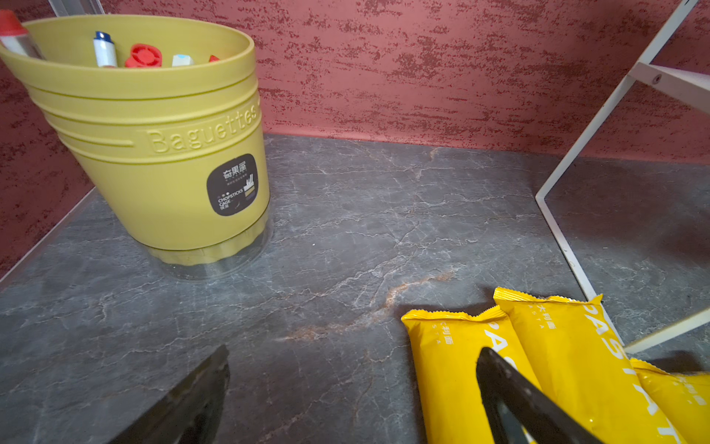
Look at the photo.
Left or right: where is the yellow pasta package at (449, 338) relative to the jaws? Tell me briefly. Should be right.
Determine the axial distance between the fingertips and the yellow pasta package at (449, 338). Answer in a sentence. The yellow pasta package at (449, 338) is 6 centimeters ahead.
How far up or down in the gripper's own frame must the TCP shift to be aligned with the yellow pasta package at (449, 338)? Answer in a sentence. In the gripper's frame, the vertical correction needed to align with the yellow pasta package at (449, 338) is 6 centimeters down.
